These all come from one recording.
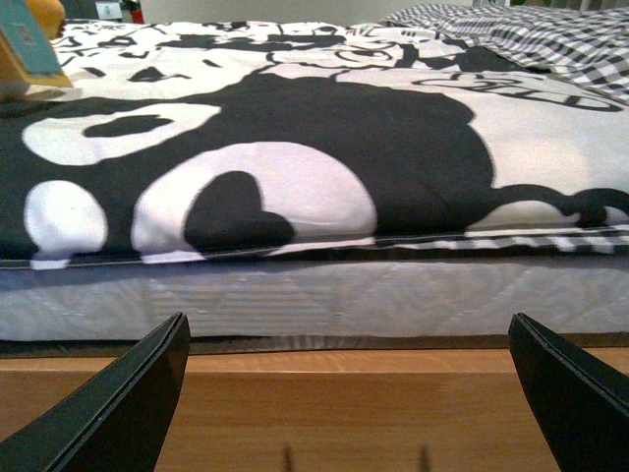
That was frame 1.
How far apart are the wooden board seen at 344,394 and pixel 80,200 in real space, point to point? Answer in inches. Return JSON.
{"estimate_in": 7.0}
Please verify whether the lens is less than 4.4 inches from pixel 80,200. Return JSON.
{"estimate": false}
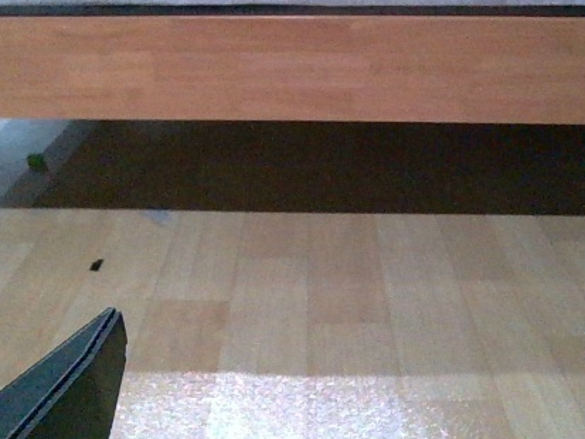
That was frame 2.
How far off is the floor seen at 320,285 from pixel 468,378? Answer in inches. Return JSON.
{"estimate_in": 11.1}
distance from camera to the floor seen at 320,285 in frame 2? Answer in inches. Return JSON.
{"estimate_in": 37.2}
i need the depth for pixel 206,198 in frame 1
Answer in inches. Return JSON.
{"estimate_in": 7.7}
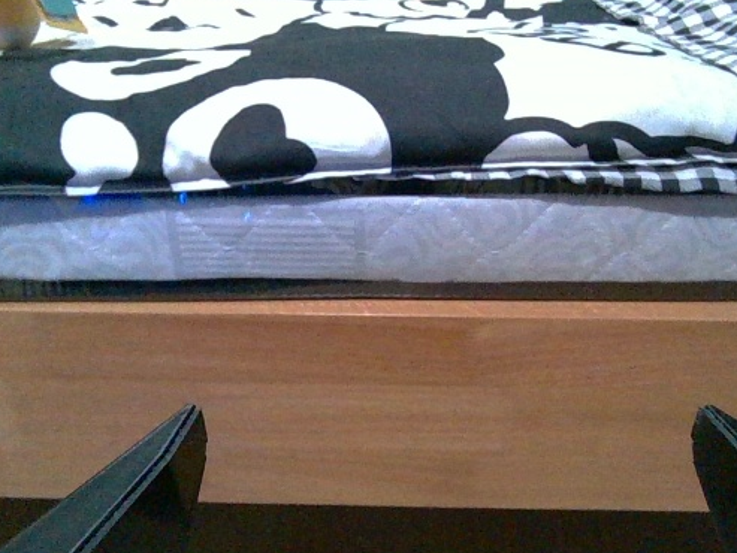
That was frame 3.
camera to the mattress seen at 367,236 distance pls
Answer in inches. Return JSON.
{"estimate_in": 12.3}
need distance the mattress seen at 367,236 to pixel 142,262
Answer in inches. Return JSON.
{"estimate_in": 4.8}
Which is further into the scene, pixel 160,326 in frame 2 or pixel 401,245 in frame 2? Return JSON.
{"estimate": "pixel 401,245 in frame 2"}
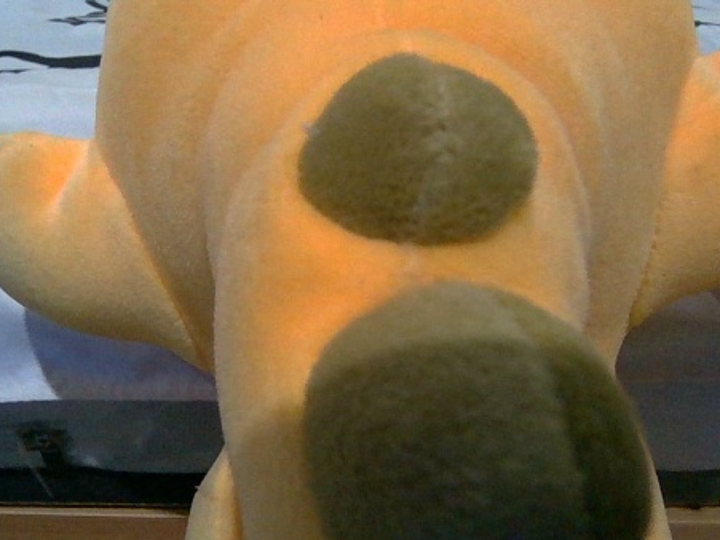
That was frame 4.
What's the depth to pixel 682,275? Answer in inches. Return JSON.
{"estimate_in": 4.4}
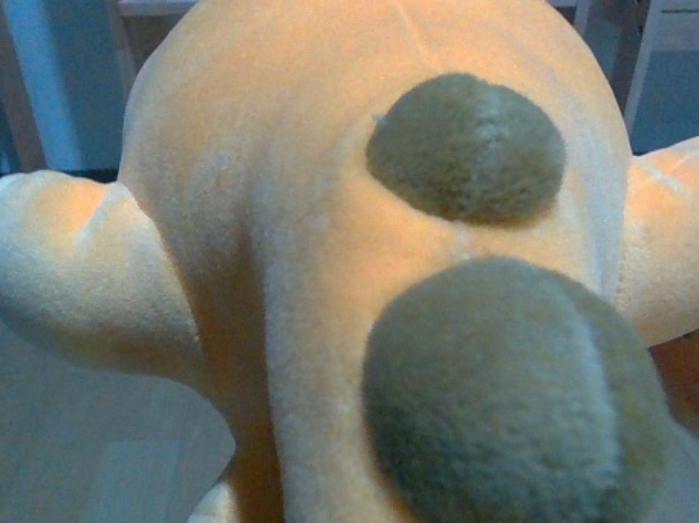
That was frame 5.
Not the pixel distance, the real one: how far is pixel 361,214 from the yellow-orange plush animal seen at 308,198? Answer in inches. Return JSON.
{"estimate_in": 0.4}
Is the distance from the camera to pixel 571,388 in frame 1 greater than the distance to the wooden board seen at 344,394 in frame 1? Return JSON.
{"estimate": false}
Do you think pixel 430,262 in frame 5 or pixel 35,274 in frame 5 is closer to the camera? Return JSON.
{"estimate": "pixel 430,262 in frame 5"}
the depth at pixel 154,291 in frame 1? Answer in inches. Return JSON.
{"estimate_in": 8.2}
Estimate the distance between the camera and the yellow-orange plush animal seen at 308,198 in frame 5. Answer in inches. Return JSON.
{"estimate_in": 2.7}
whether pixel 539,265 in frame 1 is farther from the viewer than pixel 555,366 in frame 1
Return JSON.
{"estimate": true}
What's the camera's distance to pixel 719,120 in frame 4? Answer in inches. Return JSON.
{"estimate_in": 4.3}
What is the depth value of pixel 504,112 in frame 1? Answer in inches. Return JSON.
{"estimate_in": 9.7}
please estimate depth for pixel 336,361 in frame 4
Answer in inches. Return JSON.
{"estimate_in": 2.4}
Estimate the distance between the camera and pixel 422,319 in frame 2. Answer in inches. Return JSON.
{"estimate_in": 34.4}
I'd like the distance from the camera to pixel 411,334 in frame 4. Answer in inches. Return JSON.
{"estimate_in": 2.3}
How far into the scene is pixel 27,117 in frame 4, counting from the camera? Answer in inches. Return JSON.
{"estimate_in": 9.3}
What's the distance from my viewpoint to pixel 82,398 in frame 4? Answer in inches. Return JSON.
{"estimate_in": 7.1}
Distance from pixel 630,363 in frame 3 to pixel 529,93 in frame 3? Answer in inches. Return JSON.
{"estimate_in": 6.1}
